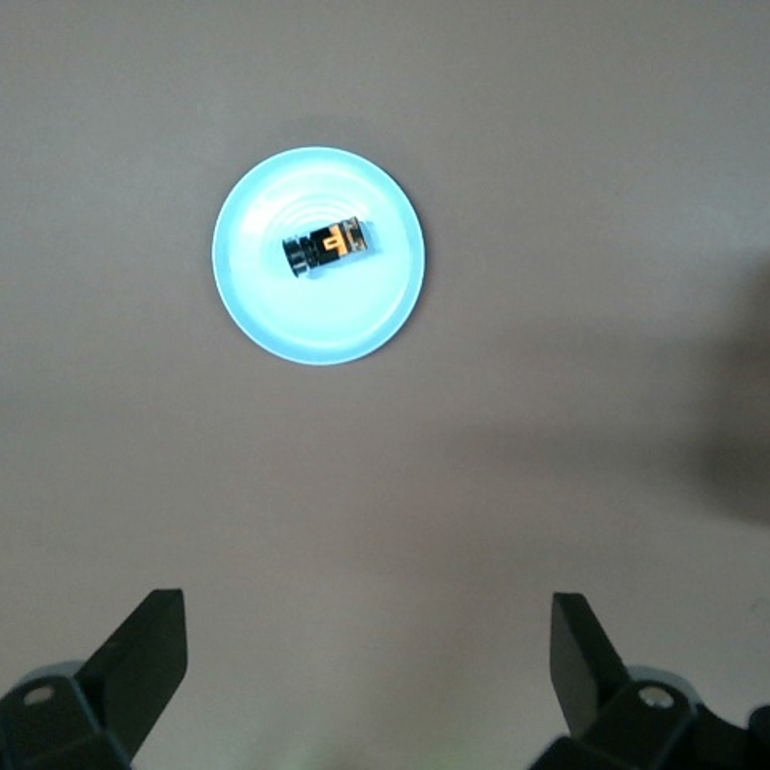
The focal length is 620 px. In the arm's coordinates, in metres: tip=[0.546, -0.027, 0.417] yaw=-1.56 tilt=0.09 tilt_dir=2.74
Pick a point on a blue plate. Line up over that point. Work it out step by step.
Blue plate: pixel (332, 313)
Where the gripper would land: (413, 382)
Offset right in the picture ≈ -0.071 m
Offset up in the picture ≈ 0.064 m
Picture right, in the arm's axes = (cos(yaw), sin(yaw)) = (cos(-1.56), sin(-1.56)) = (0.011, -1.000)
Picture up, in the arm's axes = (-sin(yaw), cos(yaw)) = (1.000, 0.011)
Move = offset right × picture right + offset up × picture up = -0.071 × (0.011, -1.000) + 0.064 × (1.000, 0.011) = (0.063, 0.072) m
New position = tip + move = (0.546, -0.027) + (0.063, 0.072) = (0.609, 0.045) m
Distance to move = √(0.063² + 0.072²) = 0.096 m
Already lined up (within 0.02 m)? 0.096 ≥ 0.02, so no
